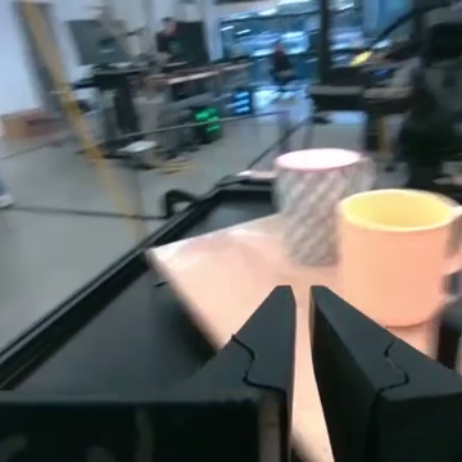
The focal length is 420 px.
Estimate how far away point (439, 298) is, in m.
0.333
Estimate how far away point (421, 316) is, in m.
0.326
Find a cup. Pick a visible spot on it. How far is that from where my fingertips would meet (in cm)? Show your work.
Where the fingertips would meet: at (303, 308), depth ≈ 11.0 cm
Cup: at (399, 257), depth ≈ 29.4 cm
Forward = object depth − fingertip depth = 29.4 − 11.0 = 18.4 cm
Right of the fingertips ≈ 8.5 cm
Down from the fingertips ≈ -0.3 cm
Straight-line distance = √(forward² + right² + down²) = √(18.4² + 8.5² + (-0.3)²) = 20.3 cm
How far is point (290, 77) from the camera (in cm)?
534.8
